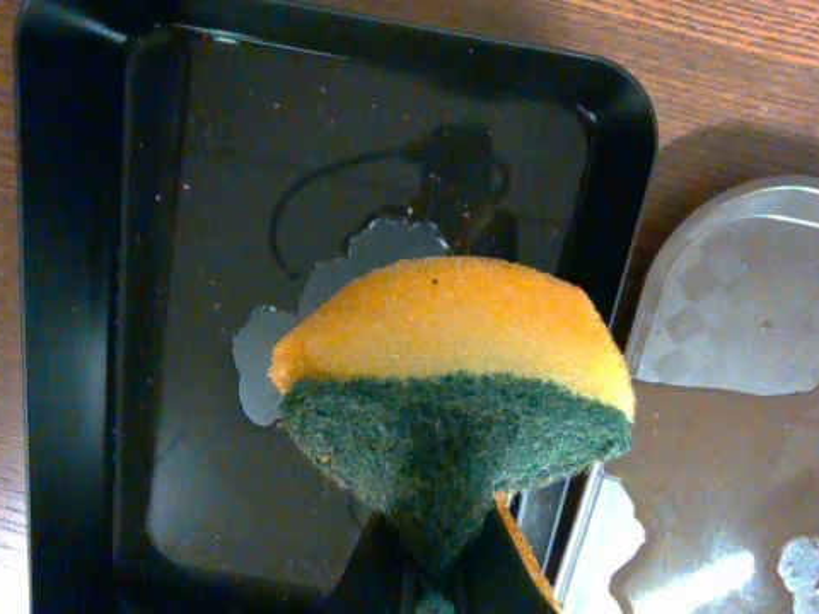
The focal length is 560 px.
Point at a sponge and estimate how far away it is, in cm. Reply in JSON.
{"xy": [449, 376], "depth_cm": 6.8}
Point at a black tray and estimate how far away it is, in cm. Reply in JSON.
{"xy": [185, 113], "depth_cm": 20.0}
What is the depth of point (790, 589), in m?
0.25
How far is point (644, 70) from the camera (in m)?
0.20
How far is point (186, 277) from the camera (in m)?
0.21
